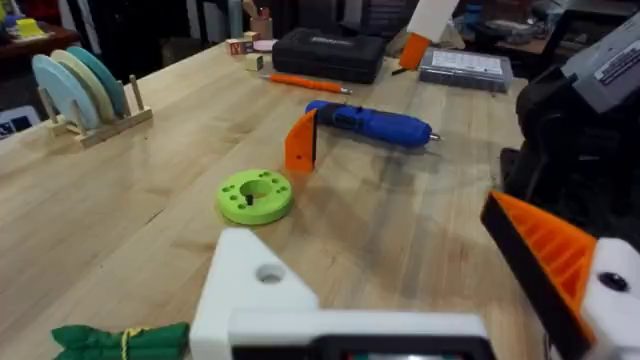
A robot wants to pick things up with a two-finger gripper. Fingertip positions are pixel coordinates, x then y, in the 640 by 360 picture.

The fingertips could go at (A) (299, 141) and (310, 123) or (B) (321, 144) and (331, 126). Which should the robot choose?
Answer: A

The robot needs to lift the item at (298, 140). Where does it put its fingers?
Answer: [[278, 128], [328, 136]]

